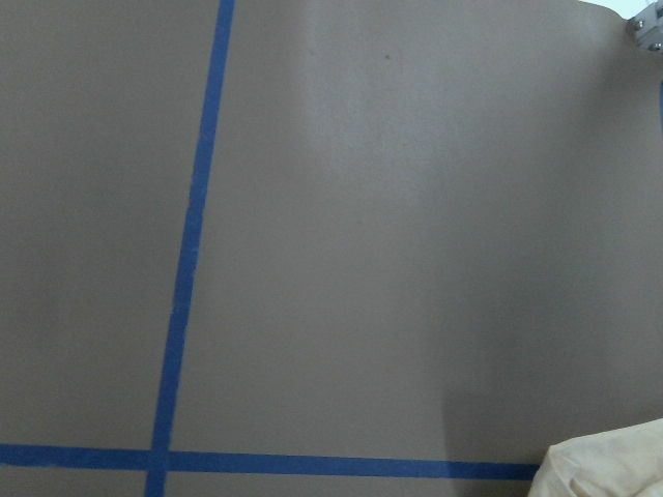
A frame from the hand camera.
ok so the spot at <447, 50> and the spot at <372, 443>, which one is further away from the camera in this shot
1: the spot at <372, 443>
2: the spot at <447, 50>
2
Distance of the spot at <505, 23> from the lens?
1: 22.5cm
2: 40.7cm
2
Estimate, in the real 3D scene, the distance from the spot at <223, 446> to the spot at <505, 23>.
1: 69.4cm
2: 123.1cm
3: 218.4cm
4: 39.1cm
4
what is distance of the spot at <362, 61> to the camera
1: 63.1cm
2: 35.3cm
2
